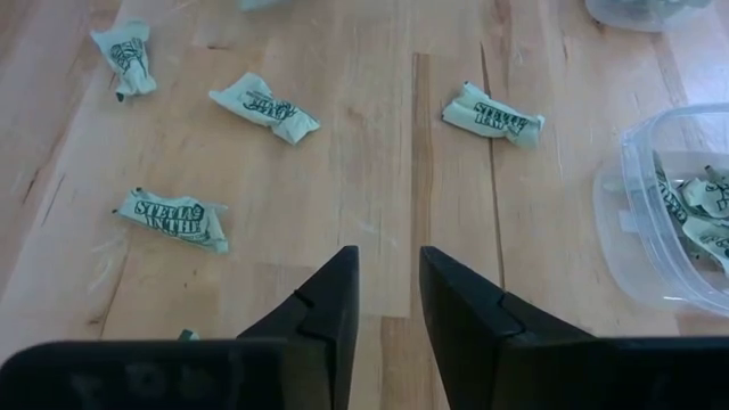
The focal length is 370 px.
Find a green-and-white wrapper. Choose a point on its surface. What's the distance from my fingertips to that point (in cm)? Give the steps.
Where the fingertips would meet: at (398, 266), depth ≈ 10.9 cm
Green-and-white wrapper: at (180, 216), depth ≈ 16.5 cm
Forward = object depth - fingertip depth = 16.5 - 10.9 = 5.6 cm
Right of the fingertips ≈ -9.2 cm
Down from the fingertips ≈ -1.2 cm
Total distance = sqrt(forward^2 + right^2 + down^2) = sqrt(5.6^2 + (-9.2)^2 + (-1.2)^2) = 10.8 cm
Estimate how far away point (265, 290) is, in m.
0.17
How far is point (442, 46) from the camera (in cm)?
22.9
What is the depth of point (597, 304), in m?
0.18
